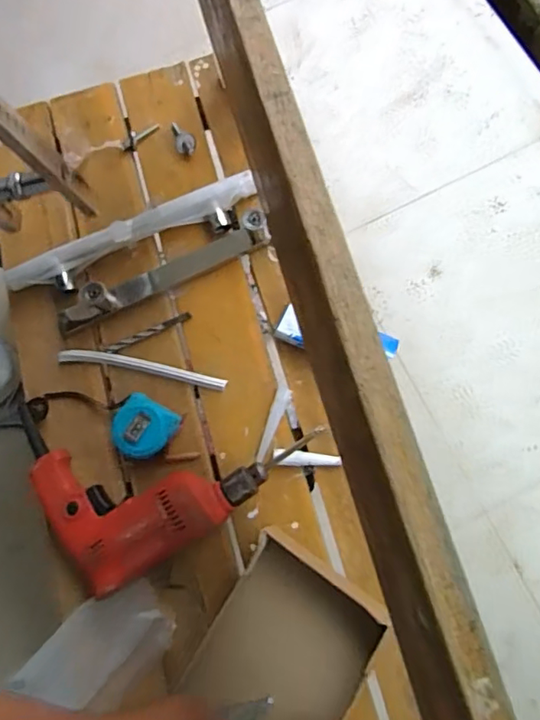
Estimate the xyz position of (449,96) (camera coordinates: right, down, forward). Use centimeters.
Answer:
(40.6, -59.9, 114.5)

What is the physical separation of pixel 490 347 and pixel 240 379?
62.0 cm

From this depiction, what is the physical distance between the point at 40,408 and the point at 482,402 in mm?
772

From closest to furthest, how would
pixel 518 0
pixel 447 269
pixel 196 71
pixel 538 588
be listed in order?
pixel 196 71 < pixel 538 588 < pixel 447 269 < pixel 518 0

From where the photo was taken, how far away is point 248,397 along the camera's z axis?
0.660 metres

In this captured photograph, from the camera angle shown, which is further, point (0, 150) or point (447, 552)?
point (0, 150)

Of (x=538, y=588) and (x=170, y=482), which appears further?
(x=538, y=588)

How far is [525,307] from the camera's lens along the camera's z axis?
1.067 metres

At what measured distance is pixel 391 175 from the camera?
1.122 meters

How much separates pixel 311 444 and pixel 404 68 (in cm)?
94.9

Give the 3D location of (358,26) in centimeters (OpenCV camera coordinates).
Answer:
(20.8, -78.7, 117.9)

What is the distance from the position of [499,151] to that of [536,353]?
0.440 metres

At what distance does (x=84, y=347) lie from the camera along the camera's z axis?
67.7cm

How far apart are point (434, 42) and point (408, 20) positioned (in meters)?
0.083

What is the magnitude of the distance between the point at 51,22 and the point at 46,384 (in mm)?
1138

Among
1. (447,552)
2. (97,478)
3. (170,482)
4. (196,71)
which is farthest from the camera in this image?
(196,71)

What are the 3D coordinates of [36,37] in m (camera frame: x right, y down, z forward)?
(-0.605, -0.838, 1.328)

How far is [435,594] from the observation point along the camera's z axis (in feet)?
0.846

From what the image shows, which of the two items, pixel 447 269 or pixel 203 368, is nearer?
pixel 203 368

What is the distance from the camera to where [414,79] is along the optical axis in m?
1.149

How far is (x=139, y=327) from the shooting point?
2.218 feet

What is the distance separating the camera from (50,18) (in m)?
1.311

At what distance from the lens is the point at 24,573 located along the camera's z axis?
1.127m
